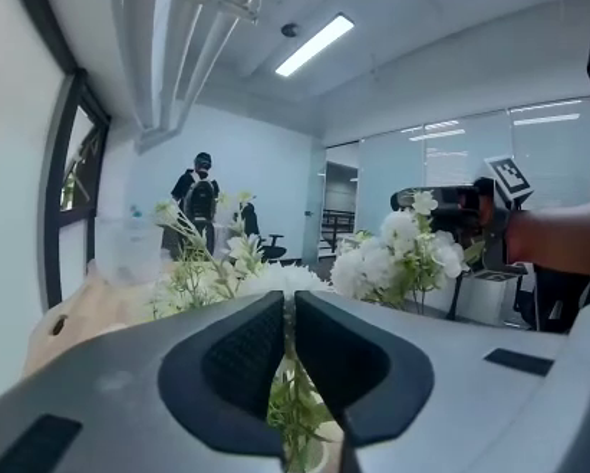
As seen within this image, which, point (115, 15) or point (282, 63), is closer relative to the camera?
point (115, 15)

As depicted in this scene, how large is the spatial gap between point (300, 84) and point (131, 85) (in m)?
2.797

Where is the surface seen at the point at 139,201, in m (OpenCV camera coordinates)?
(-1.872, -0.342, 2.247)

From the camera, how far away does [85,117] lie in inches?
41.24

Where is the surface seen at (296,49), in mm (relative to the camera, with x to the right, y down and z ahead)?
(40, -1876, 1685)

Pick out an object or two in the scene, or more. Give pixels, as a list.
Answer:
- green stems [292, 394]

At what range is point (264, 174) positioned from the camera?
10.223 ft

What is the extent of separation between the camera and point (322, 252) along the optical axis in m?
4.179

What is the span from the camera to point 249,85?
272.9 centimetres

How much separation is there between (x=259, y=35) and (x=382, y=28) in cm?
146.0

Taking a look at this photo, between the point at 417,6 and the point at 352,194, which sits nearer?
the point at 417,6

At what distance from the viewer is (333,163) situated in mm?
3802

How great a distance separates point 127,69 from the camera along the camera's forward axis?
76.7 cm

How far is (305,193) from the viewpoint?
353.9cm

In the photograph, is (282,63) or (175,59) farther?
(282,63)

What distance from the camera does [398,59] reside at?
2.207 meters

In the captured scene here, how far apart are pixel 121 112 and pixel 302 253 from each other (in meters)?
3.106

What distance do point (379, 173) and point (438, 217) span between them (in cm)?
296.4
